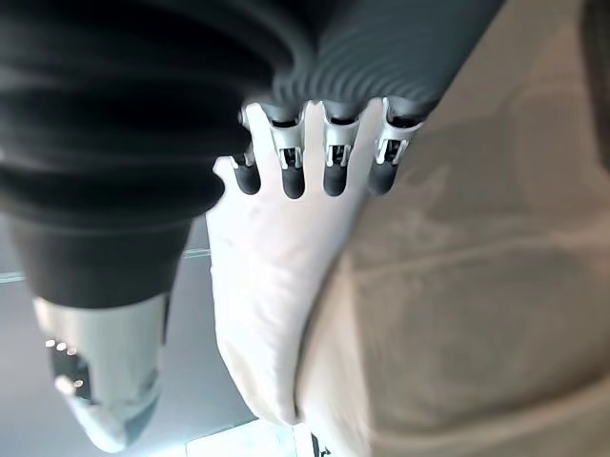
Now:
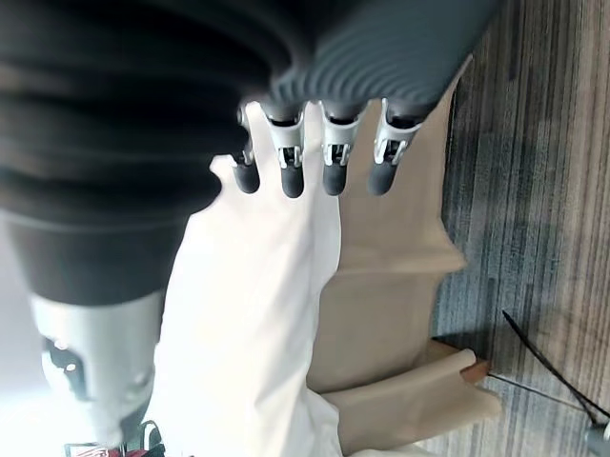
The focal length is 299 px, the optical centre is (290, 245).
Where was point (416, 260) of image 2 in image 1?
[578, 216]
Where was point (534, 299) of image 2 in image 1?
out of view
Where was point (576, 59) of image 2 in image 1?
out of view
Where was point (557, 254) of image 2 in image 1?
out of view
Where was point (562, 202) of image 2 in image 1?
out of view
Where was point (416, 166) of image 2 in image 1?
[544, 102]
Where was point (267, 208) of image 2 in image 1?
hidden
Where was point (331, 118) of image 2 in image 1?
on the gripper
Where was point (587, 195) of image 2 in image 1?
out of view
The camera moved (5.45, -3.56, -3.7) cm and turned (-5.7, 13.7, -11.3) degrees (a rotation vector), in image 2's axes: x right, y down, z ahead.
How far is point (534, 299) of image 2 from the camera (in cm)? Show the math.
Same point in image 1: out of view, so can't triangulate
Depth: about 56.9 cm
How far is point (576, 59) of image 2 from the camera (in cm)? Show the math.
Same point in image 1: out of view, so can't triangulate
Depth: about 49.1 cm
